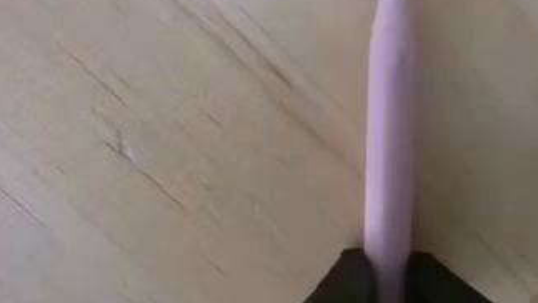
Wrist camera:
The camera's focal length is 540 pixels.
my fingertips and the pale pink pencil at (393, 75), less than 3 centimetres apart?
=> Nope
